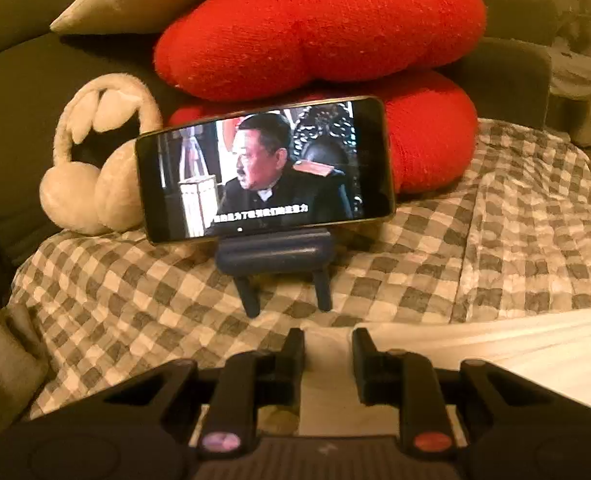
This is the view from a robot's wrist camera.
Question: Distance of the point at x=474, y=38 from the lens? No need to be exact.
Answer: 28 centimetres

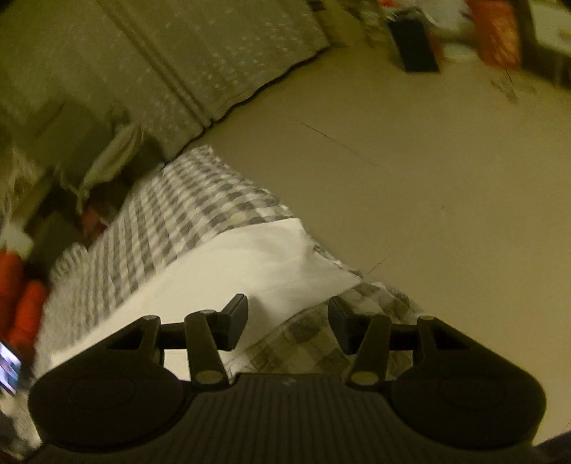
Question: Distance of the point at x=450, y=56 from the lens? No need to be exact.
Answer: 90 centimetres

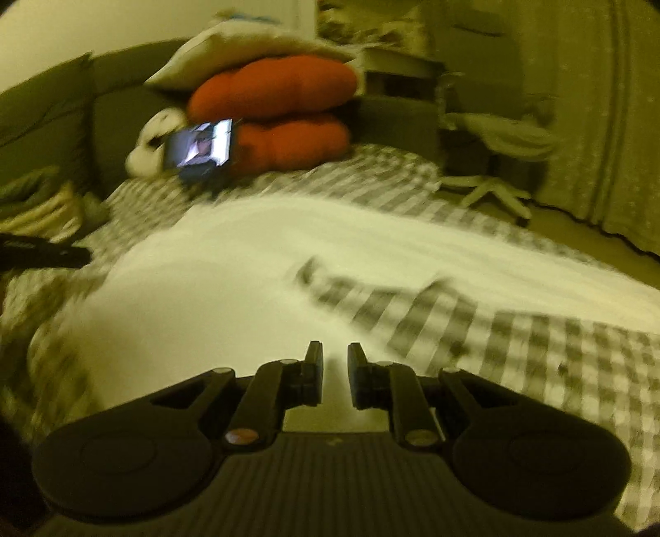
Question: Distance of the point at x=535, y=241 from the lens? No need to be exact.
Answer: 33 centimetres

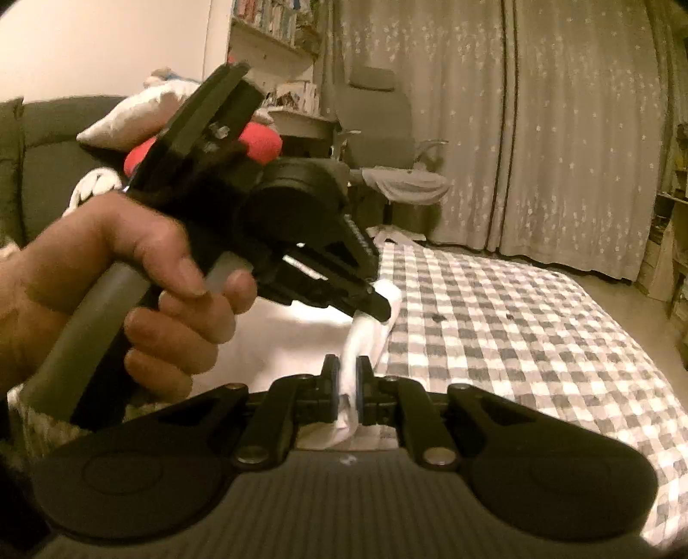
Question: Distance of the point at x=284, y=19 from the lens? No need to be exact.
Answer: 140 centimetres

